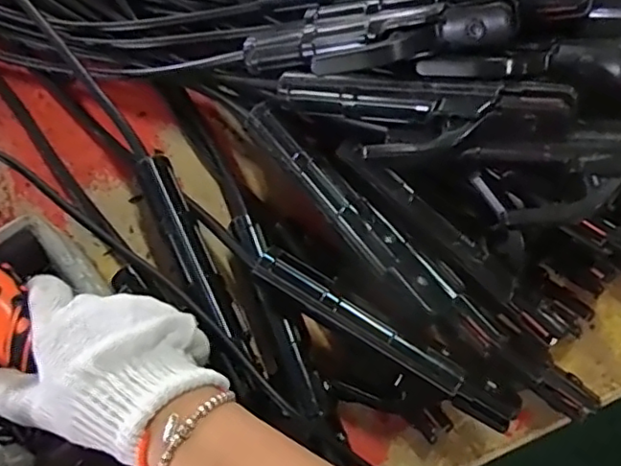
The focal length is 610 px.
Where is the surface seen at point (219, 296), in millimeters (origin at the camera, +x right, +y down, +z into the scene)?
(-63, 45, 434)

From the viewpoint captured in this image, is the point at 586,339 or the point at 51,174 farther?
the point at 51,174

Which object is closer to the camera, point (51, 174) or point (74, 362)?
point (74, 362)

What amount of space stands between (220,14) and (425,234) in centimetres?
24.8

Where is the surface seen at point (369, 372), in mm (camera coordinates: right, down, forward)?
(41, 97, 422)

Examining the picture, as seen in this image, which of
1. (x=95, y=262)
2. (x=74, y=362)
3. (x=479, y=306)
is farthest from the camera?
(x=95, y=262)

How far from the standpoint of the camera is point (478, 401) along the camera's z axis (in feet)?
1.246

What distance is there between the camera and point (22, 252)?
439mm

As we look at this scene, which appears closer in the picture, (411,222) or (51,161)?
(411,222)

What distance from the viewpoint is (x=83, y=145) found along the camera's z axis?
53.4 cm

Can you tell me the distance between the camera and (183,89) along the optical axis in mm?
526

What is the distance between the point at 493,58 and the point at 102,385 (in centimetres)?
29.5

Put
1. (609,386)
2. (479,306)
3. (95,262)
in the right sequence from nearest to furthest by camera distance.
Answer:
(479,306)
(609,386)
(95,262)

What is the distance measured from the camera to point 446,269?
0.407m

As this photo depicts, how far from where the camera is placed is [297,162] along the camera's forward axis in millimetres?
420

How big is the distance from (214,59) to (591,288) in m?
0.331

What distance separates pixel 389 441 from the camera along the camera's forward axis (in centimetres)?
44.0

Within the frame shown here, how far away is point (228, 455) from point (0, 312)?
0.178 m

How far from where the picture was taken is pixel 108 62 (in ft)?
1.742

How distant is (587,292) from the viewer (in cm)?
46.4

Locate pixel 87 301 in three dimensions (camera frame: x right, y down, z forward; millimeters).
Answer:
(-133, 41, 376)

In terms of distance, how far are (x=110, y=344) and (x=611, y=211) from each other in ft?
1.166

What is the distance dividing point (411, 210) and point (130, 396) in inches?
8.18
